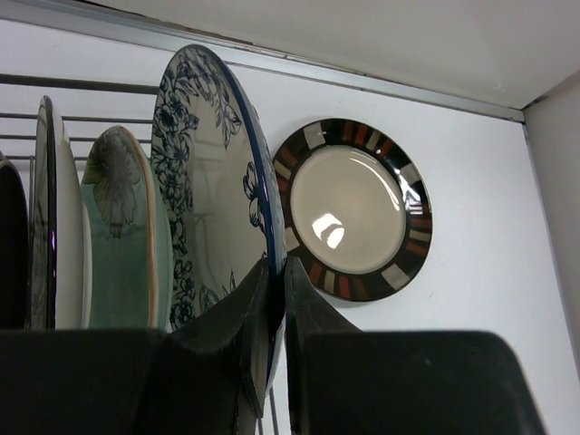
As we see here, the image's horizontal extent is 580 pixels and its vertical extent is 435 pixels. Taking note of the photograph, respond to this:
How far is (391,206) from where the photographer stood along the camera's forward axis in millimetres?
458

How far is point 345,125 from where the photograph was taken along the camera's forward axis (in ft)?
1.47

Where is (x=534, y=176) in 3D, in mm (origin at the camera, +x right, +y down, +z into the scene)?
(408, -74, 597)

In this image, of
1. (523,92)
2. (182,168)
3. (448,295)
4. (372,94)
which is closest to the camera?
(182,168)

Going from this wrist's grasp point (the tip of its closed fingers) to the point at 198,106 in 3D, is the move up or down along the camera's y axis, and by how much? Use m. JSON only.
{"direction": "up", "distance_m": 0.085}

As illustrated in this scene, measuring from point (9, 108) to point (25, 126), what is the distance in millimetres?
22

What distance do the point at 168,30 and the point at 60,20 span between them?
110 millimetres

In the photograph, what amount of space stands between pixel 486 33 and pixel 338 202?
0.31 metres

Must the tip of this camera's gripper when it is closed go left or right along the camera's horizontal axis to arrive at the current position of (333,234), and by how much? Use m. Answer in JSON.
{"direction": "right", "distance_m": 0.055}

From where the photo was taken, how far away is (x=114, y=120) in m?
0.37

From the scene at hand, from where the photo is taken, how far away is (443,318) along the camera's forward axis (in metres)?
0.46

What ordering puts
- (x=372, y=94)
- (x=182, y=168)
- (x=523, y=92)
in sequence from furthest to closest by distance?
(x=523, y=92), (x=372, y=94), (x=182, y=168)

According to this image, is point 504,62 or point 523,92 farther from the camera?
point 523,92

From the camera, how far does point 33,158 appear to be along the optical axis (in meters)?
0.33

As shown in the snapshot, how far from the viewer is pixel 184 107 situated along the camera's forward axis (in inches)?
8.63

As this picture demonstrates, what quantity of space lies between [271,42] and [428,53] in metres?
0.22

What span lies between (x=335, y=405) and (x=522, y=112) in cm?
77.2

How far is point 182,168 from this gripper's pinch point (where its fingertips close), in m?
0.12

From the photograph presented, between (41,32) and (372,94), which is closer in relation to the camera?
(41,32)

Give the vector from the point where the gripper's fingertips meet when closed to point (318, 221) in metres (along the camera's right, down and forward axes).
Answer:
(0.036, -0.018, 0.268)

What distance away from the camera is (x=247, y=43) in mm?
465

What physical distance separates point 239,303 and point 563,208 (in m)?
0.68

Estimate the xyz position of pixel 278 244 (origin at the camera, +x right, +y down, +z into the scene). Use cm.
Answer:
(-0.5, 0.9, 13.2)

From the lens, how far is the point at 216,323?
0.265ft

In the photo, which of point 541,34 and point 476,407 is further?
point 541,34

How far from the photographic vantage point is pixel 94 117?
0.36 metres

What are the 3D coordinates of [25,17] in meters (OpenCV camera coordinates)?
(-0.270, -0.206, 0.361)
